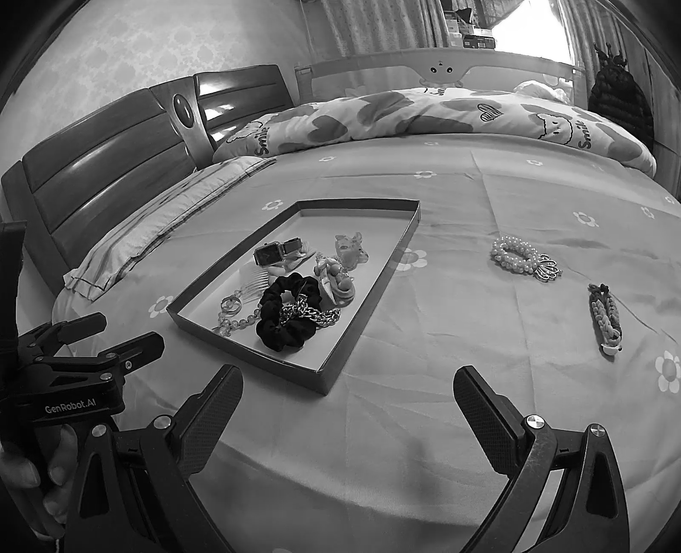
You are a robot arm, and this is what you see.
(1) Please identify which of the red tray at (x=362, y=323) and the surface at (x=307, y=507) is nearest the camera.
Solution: the surface at (x=307, y=507)
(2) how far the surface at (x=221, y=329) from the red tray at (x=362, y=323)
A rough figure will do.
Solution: 6 inches
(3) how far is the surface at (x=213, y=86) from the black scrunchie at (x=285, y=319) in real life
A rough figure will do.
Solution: 57 inches
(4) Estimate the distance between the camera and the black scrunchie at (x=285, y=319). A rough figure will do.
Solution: 9 inches
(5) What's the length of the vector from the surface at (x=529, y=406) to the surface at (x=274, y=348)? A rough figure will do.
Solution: 8 inches
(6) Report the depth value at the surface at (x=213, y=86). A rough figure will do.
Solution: 36 inches
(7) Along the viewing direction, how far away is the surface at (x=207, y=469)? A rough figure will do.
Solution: 5 inches
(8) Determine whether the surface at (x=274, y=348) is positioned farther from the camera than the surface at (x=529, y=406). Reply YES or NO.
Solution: YES
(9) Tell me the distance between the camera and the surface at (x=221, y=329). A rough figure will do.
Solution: 9 inches
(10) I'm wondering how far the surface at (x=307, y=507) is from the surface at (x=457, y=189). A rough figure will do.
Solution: 19 inches
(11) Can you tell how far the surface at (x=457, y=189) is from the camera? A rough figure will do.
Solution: 16 inches
